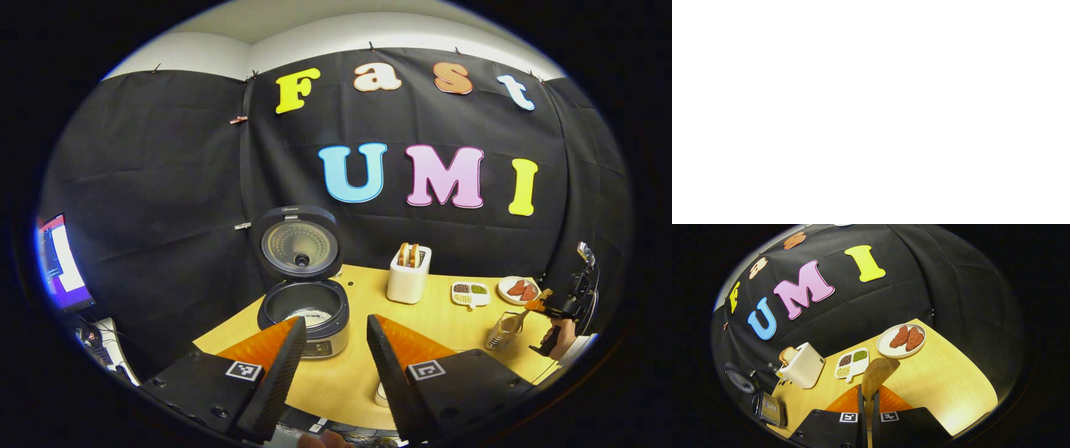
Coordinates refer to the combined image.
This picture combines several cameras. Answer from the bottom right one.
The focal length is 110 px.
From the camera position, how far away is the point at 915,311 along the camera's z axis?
2.233ft

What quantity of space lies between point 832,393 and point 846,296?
55.1cm

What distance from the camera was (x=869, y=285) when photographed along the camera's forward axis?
554mm

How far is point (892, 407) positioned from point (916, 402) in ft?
0.569

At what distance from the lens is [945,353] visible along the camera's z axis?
0.861 ft

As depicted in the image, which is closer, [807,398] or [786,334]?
[807,398]

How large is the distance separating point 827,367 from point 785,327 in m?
0.438

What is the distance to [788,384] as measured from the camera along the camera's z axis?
48.4 centimetres

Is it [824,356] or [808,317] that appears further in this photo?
[824,356]

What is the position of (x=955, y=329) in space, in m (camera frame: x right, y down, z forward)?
(0.574, -0.051, 0.557)

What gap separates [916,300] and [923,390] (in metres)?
0.638

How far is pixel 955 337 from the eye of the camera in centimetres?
58.0

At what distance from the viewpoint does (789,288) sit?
442mm

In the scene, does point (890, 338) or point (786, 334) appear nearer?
point (890, 338)

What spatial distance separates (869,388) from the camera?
10.2cm

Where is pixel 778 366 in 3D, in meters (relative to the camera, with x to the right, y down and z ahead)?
(-0.830, 0.310, 0.654)

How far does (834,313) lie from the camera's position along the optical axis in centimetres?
58.9
